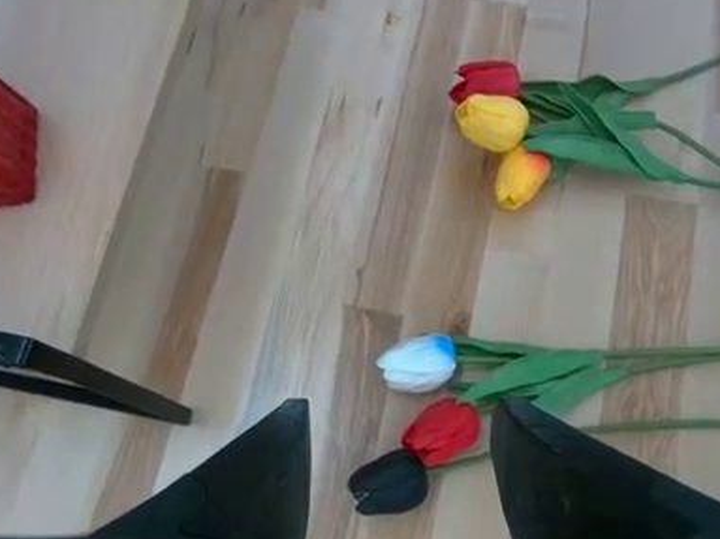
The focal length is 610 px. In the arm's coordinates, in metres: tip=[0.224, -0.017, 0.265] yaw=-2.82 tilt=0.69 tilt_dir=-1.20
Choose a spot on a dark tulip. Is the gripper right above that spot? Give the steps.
Dark tulip: pixel (388, 483)
Spot straight below the gripper: (390, 500)
Error right in the image: about -0.001 m
Error up in the image: about 0.009 m
Image right, in the arm's axes = (cos(yaw), sin(yaw)) = (cos(-2.82), sin(-2.82)) = (-0.949, -0.316)
Image up, in the arm's axes = (-sin(yaw), cos(yaw)) = (0.316, -0.949)
Move = error right * image right + error up * image up = -0.001 * (-0.949, -0.316) + 0.009 * (0.316, -0.949) = (0.004, -0.008) m
New position = tip + move = (0.224, -0.017) + (0.004, -0.008) = (0.228, -0.025) m
Length of the move = sqrt(0.004^2 + (-0.008)^2) = 0.009 m
Lined up (within 0.02 m)? 0.009 < 0.02, so yes
